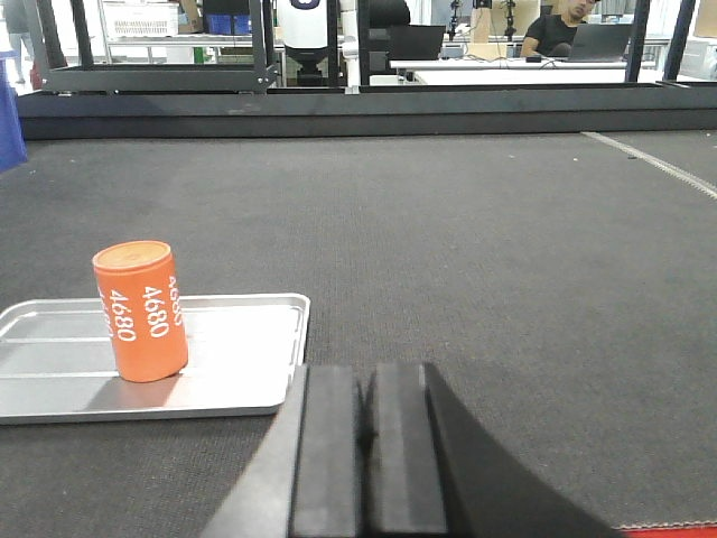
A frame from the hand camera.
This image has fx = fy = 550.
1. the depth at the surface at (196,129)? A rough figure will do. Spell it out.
one thousand fifty-seven millimetres
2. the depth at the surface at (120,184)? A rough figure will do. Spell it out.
seven hundred eighty-three millimetres
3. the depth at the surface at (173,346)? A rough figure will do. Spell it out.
three hundred fifty-eight millimetres
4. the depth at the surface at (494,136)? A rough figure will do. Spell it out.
one thousand forty-nine millimetres
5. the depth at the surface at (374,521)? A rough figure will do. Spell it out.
seventy-three millimetres
